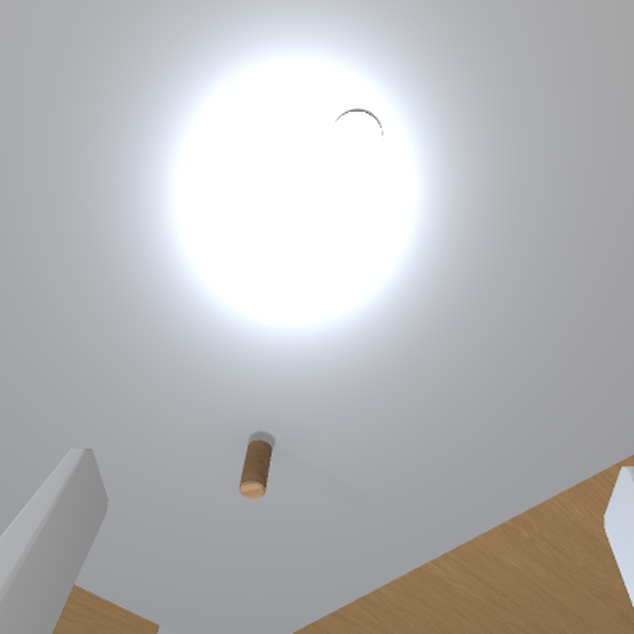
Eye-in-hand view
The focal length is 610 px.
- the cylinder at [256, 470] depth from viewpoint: 39 cm
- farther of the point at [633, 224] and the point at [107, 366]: The point at [107, 366]
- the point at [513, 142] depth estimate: 28 cm
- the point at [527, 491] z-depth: 42 cm
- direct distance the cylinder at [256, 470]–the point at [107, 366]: 11 cm
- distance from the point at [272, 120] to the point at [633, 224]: 19 cm
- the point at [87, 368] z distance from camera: 38 cm
